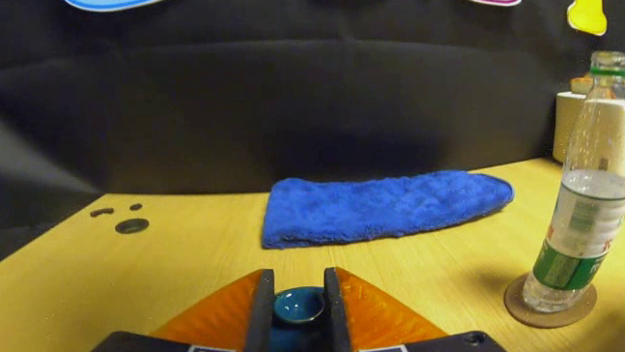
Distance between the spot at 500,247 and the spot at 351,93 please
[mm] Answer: Around 302 mm
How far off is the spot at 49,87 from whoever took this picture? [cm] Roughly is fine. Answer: Around 34 cm
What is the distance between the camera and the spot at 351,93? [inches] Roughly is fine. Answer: Around 16 in
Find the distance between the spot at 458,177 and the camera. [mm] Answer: Around 427 mm
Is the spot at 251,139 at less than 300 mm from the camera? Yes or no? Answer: No
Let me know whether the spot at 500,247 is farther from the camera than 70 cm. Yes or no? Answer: No
